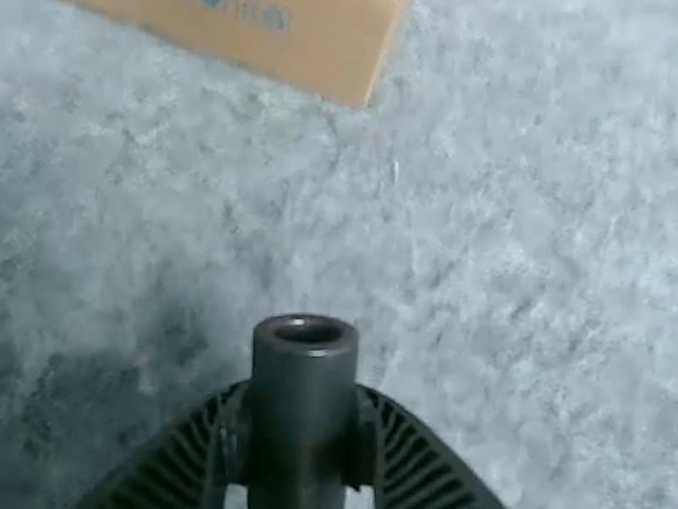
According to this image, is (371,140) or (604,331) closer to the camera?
(604,331)

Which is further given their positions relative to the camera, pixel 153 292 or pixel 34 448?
pixel 153 292

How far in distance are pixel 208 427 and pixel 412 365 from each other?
90 mm

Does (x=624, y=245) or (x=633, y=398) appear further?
(x=624, y=245)

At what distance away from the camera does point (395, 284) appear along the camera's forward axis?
0.658 ft

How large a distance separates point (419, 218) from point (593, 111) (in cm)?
9.7

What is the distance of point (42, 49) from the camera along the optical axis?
0.226m

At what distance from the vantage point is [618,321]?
0.208 m

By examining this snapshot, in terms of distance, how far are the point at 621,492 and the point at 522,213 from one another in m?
0.095

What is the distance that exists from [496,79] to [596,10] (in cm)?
7.6

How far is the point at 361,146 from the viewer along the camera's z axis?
22.8cm

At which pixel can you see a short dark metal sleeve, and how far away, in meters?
(305,435), 0.108 meters

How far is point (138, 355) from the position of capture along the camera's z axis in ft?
0.572

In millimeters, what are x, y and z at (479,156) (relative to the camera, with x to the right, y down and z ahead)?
(51, -36, 236)

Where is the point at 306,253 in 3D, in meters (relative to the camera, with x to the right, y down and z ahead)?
(-0.010, 0.000, 0.201)

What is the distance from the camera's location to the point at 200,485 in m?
0.093

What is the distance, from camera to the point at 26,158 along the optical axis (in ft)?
0.661

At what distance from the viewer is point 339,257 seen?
202 millimetres
